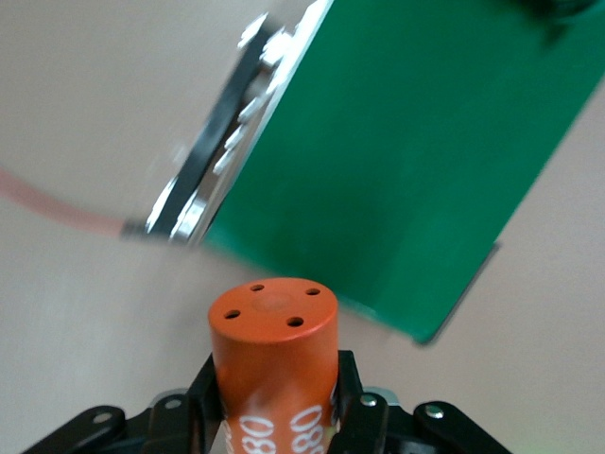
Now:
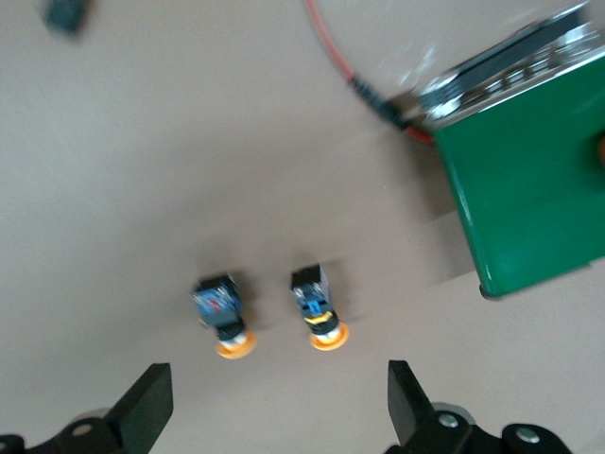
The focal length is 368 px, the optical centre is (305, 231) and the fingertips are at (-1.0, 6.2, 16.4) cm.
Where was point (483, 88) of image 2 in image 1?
[212, 172]
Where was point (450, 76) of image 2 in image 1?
[170, 185]
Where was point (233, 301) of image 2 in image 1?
out of view
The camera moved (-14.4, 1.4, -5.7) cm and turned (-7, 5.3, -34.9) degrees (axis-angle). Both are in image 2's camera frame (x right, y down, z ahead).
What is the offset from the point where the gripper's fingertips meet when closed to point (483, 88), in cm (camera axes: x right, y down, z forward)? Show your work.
Match in image 1: (212, 172)
Lens distortion: small
Without the rotation = (212, 172) rotated by (7, -5.3, 34.9) degrees = (241, 69)
Disparity in x = 241 - 483 = -242 px
Pixels from centre = 241 - 305 = -64 px
Depth = (focal length × move right - pixels from centre × move ahead) / disparity = (368 × (-14.4) - (-64) × (-5.7)) / (-242) = (-5299.2 - 364.8) / (-242) = -5664 / (-242) = 23.4 cm
Right of the camera ≈ 11.5 cm
Down from the camera ≈ -9.2 cm
Offset = (right, down, depth) - fingertips = (11.5, -9.2, 23.4) - (-1.0, 6.2, 16.4) = (12.5, -15.4, 7.0) cm
Would the fingertips close on that exact spot? no
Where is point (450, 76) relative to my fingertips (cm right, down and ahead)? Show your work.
Match in image 1: (170, 185)
Lens distortion: small
Without the rotation = (170, 185) rotated by (7, -5.3, 34.9) degrees = (195, 53)
Disparity in x = 195 - 450 = -255 px
Pixels from centre = 195 - 305 = -110 px
Depth = (focal length × move right - pixels from centre × move ahead) / disparity = (368 × (-14.4) - (-110) × (-5.7)) / (-255) = (-5299.2 - 627) / (-255) = -5926.2 / (-255) = 23.2 cm
Right of the camera = (x - centre x) × depth / focal length = (450 - 305) × 23.2 / 368 = 9.1 cm
Down from the camera = (y - centre y) × depth / focal length = (76 - 231) × 23.2 / 368 = -9.8 cm
Offset = (right, down, depth) - fingertips = (9.1, -9.8, 23.2) - (-1.0, 6.2, 16.4) = (10.1, -16.0, 6.8) cm
Would the fingertips close on that exact spot? no
